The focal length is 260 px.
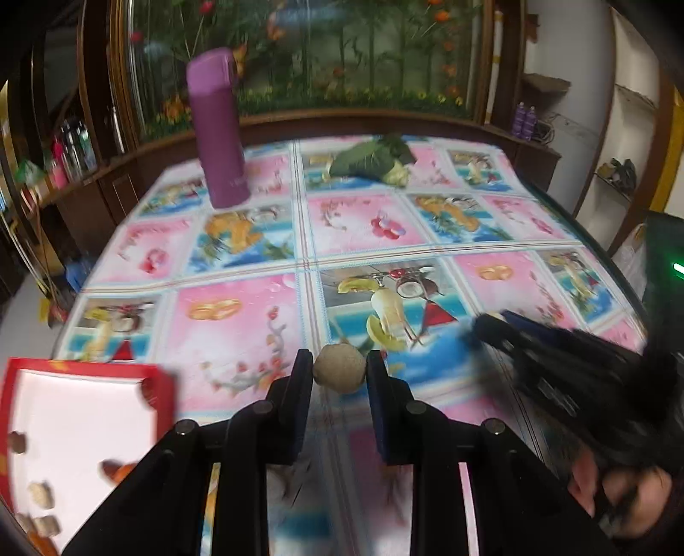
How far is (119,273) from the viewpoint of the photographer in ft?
0.801

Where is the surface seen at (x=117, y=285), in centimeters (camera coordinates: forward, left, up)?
(23.3, 26.5, 0.5)

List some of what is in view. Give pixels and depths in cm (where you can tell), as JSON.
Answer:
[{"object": "red box", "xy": [81, 432]}, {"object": "table", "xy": [385, 252], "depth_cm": 27.2}]

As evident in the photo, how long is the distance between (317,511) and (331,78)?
1.367 m

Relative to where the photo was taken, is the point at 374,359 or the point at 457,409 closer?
the point at 374,359

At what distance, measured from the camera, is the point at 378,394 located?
0.086 meters

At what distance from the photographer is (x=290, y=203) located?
34.6cm

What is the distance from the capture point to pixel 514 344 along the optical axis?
4.95 inches

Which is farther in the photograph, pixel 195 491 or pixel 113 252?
pixel 113 252

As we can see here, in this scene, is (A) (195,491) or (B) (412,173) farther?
(B) (412,173)

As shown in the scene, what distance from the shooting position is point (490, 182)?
43.4 centimetres

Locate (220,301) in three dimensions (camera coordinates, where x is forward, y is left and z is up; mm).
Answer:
(226, 109, -11)

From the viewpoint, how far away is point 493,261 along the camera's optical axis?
269 millimetres

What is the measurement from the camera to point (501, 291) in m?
0.237

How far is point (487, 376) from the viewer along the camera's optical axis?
0.176 m

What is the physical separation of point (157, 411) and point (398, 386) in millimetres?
150

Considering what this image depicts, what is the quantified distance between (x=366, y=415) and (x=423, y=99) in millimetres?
1401

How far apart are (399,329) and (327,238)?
13.5 centimetres
